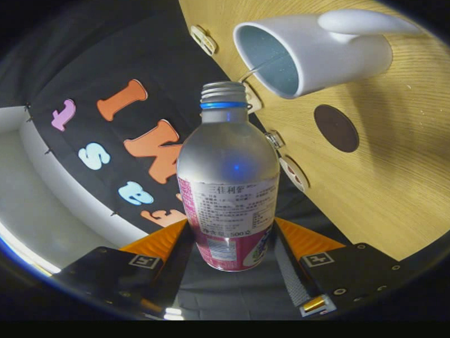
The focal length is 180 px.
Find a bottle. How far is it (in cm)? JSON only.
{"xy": [227, 161], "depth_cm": 9.0}
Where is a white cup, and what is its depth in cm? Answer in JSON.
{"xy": [334, 44], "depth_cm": 6.1}
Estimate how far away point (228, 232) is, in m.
0.100
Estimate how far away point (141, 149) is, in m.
0.751
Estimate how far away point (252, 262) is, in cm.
11.9
